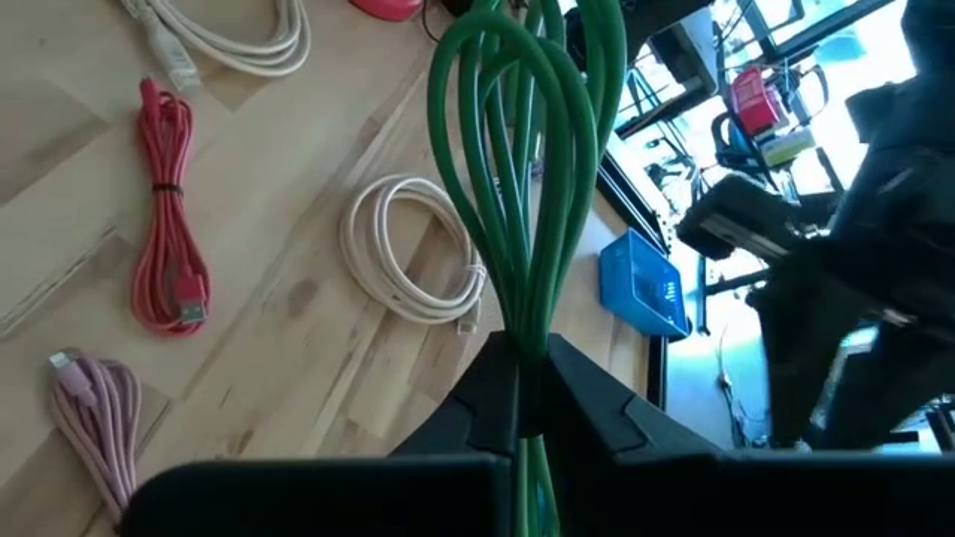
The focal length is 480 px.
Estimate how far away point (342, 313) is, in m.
0.375
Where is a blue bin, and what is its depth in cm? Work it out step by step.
Position in the image: (651, 315)
Edge pixels: (602, 253), (687, 328)
Apparent span = √((687 - 602)² + (328 - 253)²) = 113 px
Actual span ≈ 17.2 cm
Depth = focal length × actual span / apparent span = 480 × 17.2 / 113 = 73.1 cm
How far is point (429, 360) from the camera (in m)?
0.422
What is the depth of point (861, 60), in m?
2.893
